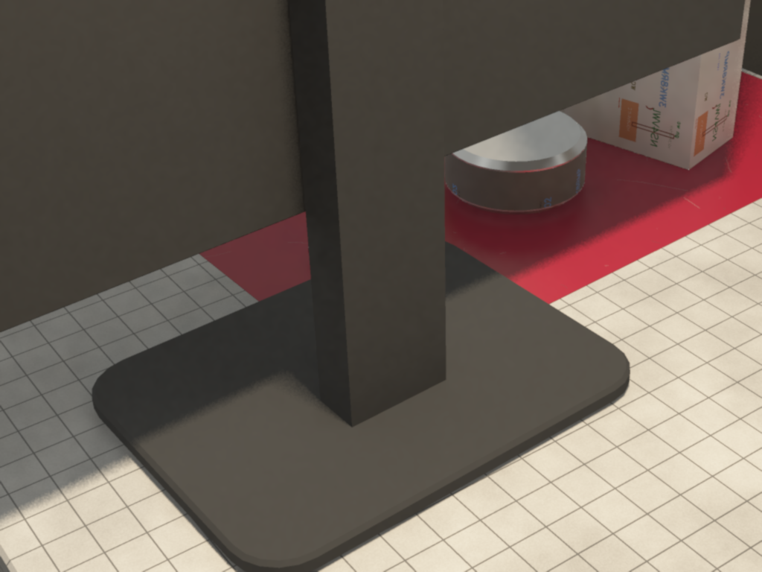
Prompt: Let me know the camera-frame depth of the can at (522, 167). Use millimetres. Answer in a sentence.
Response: Its depth is about 725 millimetres.

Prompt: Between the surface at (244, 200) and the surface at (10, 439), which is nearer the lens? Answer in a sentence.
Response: The nearer one is the surface at (244, 200).

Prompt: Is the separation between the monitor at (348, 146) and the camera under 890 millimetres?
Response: Yes.

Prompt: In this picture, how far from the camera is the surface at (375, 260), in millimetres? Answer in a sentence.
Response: It's about 536 millimetres away.

